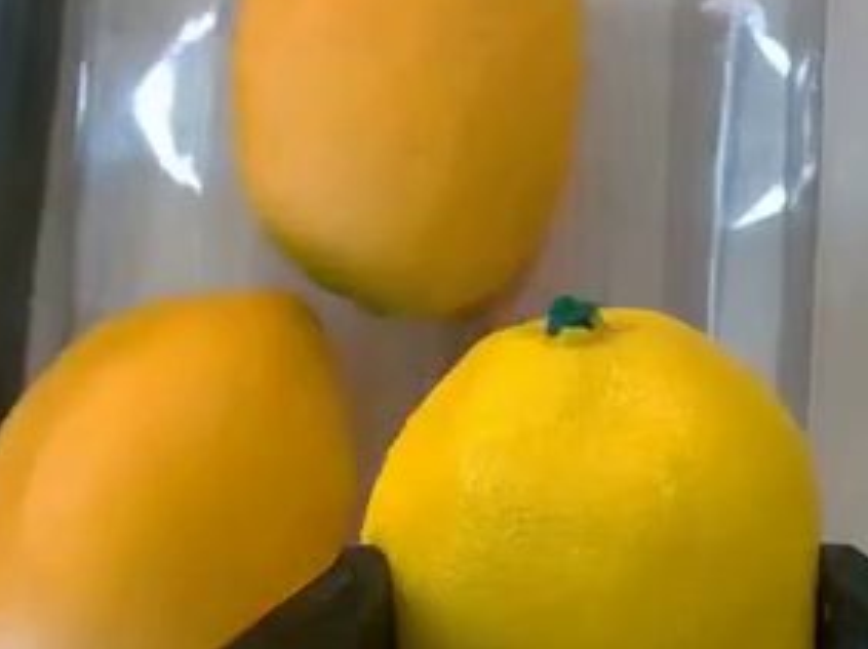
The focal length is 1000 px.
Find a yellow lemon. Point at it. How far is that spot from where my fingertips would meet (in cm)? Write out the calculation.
Where the fingertips would meet: at (603, 601), depth ≈ 11.0 cm
Yellow lemon: at (589, 505), depth ≈ 8.7 cm
Forward = object depth − fingertip depth = 8.7 − 11.0 = -2.3 cm
Right of the fingertips ≈ -0.3 cm
Down from the fingertips ≈ -1.2 cm
Distance = √(forward² + right² + down²) = √((-2.3)² + (-0.3)² + (-1.2)²) = 2.6 cm
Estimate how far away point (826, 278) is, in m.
0.176
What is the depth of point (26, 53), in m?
0.187
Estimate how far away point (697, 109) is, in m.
0.178
